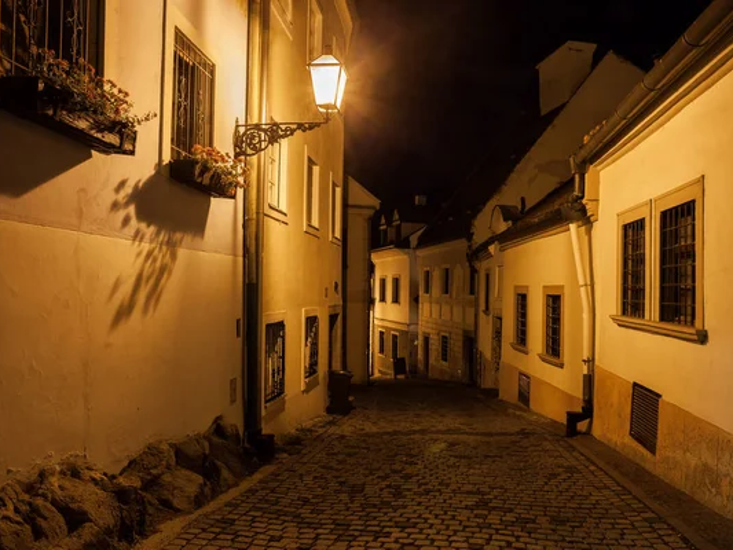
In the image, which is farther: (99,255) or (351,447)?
(351,447)

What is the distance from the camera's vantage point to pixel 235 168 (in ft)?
26.5

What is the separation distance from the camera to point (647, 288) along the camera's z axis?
8825mm

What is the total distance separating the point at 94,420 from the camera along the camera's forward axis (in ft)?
18.5

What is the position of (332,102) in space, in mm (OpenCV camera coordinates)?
(-437, -2197, 8756)

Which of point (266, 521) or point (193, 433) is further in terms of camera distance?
point (193, 433)

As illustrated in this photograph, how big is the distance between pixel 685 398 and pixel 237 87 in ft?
22.0

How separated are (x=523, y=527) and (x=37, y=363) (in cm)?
433

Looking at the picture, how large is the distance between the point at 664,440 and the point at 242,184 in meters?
5.80

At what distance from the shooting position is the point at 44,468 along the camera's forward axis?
16.1 ft

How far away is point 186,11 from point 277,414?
20.0 ft

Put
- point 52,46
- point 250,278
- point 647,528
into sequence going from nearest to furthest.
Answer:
point 52,46 < point 647,528 < point 250,278

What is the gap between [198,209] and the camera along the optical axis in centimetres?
788

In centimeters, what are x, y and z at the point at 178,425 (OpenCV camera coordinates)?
(-200, 160, 735)

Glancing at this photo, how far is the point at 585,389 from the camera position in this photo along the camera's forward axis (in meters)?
11.5

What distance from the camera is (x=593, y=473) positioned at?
337 inches

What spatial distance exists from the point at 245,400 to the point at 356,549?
423 centimetres

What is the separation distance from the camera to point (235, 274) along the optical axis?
30.3 feet

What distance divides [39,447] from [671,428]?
640cm

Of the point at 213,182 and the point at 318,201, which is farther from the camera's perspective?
the point at 318,201

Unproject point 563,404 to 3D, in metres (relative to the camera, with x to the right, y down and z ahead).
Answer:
(3.82, 2.53, 13.27)

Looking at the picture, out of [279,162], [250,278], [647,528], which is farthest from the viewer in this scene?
[279,162]

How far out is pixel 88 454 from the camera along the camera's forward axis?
219 inches
